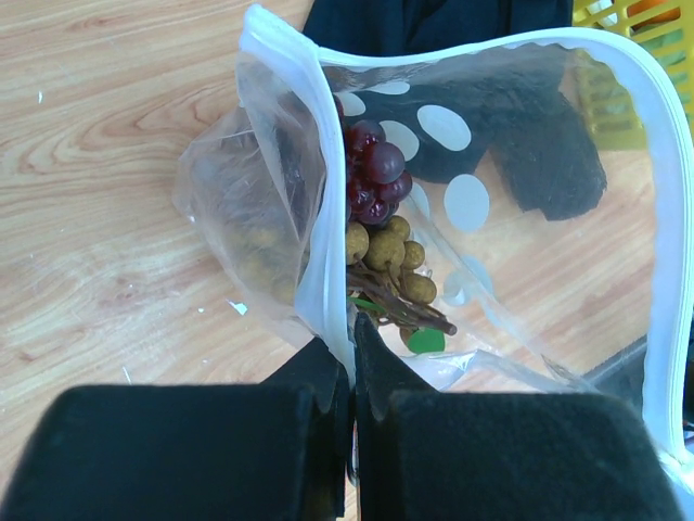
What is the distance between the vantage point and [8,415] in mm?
285

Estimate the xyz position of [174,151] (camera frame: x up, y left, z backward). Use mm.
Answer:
(81, 129, -301)

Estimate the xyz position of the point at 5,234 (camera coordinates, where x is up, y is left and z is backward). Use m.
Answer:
(0.019, 0.228, -0.274)

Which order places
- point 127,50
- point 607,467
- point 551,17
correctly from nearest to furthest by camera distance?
point 607,467
point 127,50
point 551,17

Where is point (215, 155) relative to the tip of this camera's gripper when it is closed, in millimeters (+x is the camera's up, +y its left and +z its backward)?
(97, 100, -158)

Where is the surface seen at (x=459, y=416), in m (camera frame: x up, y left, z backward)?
(-0.012, -0.008, -0.033)

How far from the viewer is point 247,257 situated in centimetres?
31.5

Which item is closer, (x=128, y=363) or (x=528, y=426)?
(x=528, y=426)

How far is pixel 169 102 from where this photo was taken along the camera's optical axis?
0.974 feet

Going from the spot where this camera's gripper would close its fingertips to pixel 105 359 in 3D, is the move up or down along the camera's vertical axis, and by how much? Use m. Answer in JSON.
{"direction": "down", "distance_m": 0.050}

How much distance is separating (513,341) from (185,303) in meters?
0.309

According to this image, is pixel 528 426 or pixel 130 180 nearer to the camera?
pixel 528 426

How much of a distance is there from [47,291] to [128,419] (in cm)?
31.7

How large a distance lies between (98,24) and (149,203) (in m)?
0.121

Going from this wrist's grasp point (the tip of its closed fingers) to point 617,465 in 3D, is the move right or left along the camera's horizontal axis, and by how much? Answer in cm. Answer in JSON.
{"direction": "right", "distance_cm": 2.0}

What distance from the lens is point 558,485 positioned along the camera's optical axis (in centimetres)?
3.0

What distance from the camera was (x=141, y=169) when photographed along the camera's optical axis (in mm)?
296

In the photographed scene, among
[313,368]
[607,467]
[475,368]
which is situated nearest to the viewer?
[607,467]

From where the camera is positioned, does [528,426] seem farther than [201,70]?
No

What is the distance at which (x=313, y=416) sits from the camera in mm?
40

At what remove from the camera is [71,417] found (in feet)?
0.108

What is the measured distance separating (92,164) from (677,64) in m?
0.423

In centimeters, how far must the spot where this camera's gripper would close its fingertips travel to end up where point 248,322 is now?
20.1

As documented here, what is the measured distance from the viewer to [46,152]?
0.276 meters

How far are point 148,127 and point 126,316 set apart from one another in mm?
135

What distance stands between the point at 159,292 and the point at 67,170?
10.1 cm

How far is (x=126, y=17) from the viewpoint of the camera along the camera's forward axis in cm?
28.3
